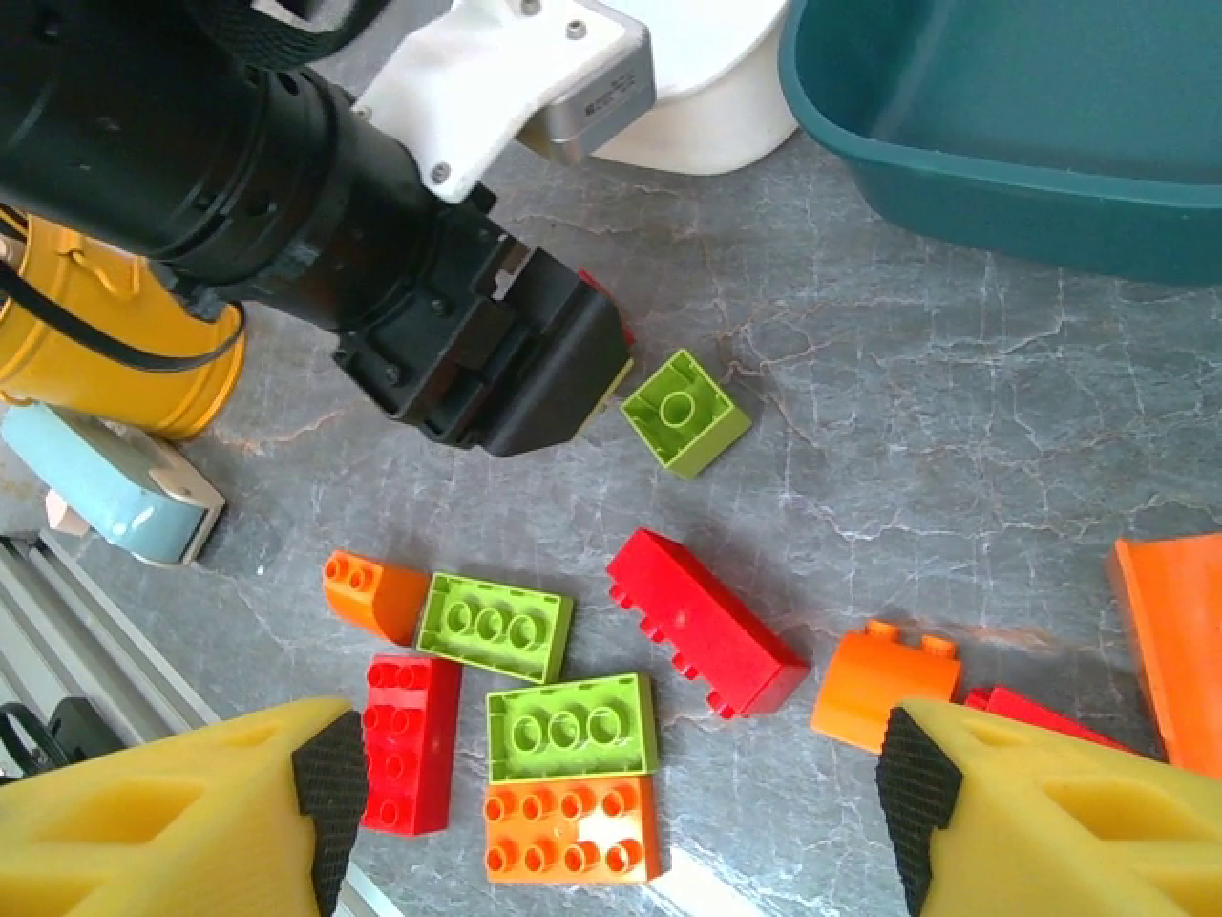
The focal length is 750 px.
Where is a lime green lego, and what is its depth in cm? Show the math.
Location: (680, 411)
Endpoints: (649, 380), (717, 455)
Size in pixels = √((717 - 649)² + (455 - 380)²) = 101 px
True size ≈ 3.6 cm
Distance from the camera = focal length · true size / size in pixels = 750 · 3.6 / 101 = 26.7 cm
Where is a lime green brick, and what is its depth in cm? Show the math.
Location: (489, 625)
Endpoints: (485, 667), (505, 585)
Size in pixels = √((505 - 485)² + (667 - 585)²) = 84 px
True size ≈ 3.1 cm
Distance from the camera = focal length · true size / size in pixels = 750 · 3.1 / 84 = 27.7 cm
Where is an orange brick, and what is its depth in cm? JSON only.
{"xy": [558, 831], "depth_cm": 24.9}
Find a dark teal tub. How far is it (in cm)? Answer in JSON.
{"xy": [1028, 128], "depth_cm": 24.4}
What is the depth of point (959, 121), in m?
0.256
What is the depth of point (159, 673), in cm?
39.8
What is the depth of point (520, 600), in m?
0.284
